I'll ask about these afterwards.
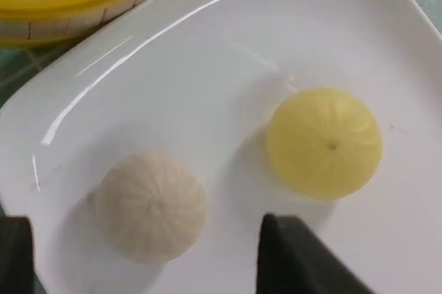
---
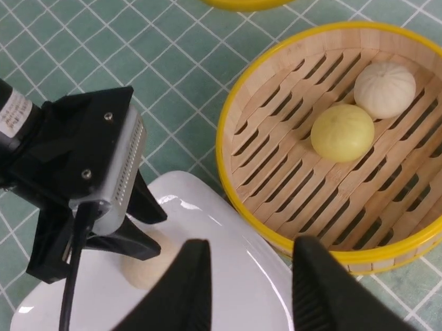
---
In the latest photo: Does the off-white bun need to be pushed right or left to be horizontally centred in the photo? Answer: left
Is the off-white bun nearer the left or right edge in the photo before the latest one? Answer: left
